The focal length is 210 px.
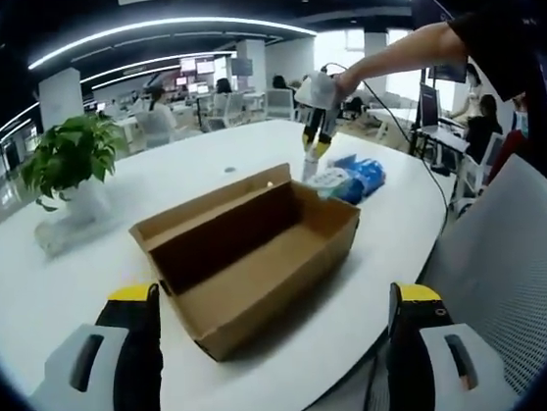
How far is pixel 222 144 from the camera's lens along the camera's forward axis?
0.912 metres

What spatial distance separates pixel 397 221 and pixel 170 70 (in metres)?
6.872

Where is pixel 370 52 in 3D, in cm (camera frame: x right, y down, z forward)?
(243.8, -379.0, 373.3)

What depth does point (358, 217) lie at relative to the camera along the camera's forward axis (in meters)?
0.312

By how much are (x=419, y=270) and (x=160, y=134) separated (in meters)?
2.658

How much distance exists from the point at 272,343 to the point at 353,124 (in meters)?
4.989

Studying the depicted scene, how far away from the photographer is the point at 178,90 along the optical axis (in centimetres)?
485.4

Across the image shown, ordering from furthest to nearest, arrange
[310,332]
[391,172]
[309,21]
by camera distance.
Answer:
[309,21]
[391,172]
[310,332]

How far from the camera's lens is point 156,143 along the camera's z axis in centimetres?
222.0

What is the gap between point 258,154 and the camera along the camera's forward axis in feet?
2.557

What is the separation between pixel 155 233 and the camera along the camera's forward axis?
38.1 cm

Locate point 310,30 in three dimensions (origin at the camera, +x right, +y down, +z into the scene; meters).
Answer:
(1.067, -4.946, 4.304)

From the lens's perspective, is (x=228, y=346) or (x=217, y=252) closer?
(x=228, y=346)

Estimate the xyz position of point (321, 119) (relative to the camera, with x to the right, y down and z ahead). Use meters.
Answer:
(0.116, -0.208, 0.464)

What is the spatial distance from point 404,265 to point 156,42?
650.1cm

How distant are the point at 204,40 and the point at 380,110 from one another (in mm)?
5708

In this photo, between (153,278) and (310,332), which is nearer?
(310,332)

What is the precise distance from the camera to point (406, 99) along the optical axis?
3569mm

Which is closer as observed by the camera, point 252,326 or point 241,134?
point 252,326

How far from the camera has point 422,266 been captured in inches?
12.13

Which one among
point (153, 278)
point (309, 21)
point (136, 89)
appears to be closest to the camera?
point (153, 278)

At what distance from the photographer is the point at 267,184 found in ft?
1.584

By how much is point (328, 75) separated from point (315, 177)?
0.756 ft
